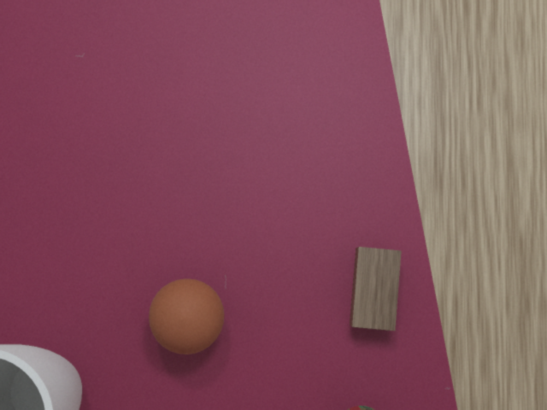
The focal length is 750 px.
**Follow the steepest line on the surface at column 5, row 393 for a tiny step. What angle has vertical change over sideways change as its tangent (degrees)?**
around 77 deg

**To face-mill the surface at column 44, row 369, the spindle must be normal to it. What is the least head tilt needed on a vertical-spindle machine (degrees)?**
around 88 deg

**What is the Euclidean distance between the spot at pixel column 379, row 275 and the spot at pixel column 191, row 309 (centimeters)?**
around 14.6 centimeters

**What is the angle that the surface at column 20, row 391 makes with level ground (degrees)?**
around 0 deg

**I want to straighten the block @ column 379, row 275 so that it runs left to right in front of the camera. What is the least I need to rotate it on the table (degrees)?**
around 85 deg

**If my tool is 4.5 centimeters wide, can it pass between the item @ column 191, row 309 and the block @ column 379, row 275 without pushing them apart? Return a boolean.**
true

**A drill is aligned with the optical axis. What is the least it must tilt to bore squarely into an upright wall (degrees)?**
around 84 deg

